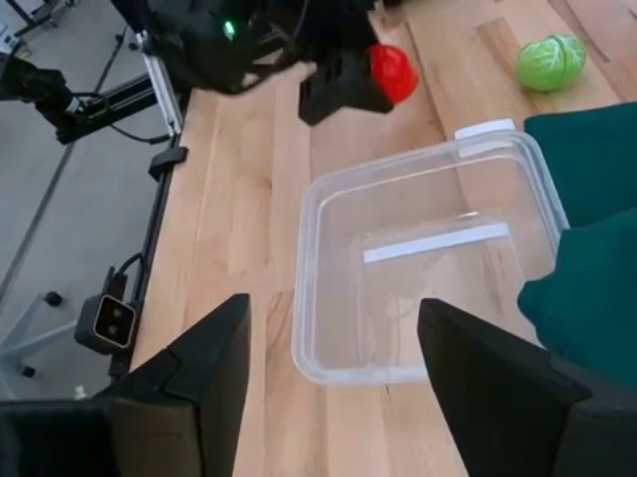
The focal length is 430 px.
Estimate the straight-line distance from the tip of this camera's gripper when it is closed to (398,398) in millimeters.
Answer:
218

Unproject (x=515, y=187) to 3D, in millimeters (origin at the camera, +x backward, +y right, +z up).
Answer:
(-350, 154, 40)

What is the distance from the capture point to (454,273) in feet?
1.11

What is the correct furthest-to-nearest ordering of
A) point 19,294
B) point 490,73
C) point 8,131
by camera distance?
point 8,131, point 19,294, point 490,73

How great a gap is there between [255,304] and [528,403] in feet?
1.11

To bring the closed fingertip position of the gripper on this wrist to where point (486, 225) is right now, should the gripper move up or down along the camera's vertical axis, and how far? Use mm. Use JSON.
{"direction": "up", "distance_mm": 30}

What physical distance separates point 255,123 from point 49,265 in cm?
184.7

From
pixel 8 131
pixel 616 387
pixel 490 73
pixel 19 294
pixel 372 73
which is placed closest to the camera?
pixel 616 387

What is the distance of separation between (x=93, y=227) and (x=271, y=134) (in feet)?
5.80

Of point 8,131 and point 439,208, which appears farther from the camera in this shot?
point 8,131

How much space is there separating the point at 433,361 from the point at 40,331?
2.00 m

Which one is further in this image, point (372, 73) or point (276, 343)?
point (276, 343)

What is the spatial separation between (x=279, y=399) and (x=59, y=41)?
4.64 meters

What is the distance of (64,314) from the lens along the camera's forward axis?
5.579 feet

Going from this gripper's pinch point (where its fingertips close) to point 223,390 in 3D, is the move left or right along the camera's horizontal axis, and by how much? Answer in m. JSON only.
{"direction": "left", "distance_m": 0.020}

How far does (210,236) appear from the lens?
467mm

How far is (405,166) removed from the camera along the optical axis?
334mm

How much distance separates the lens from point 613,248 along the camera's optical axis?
8.09 inches

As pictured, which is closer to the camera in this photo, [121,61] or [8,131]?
[121,61]

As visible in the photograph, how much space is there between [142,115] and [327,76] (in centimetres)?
49.4

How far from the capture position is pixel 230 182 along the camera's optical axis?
50.6 cm

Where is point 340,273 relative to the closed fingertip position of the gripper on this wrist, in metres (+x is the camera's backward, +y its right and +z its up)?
(-0.265, 0.015, -0.011)

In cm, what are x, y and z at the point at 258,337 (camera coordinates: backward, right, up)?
(-37.2, -5.3, -8.6)

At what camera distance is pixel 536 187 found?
11.10 inches

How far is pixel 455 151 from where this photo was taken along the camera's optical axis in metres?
0.32

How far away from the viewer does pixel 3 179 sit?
2.72 m

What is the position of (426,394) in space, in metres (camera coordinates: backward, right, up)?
(-0.296, 0.073, -0.106)
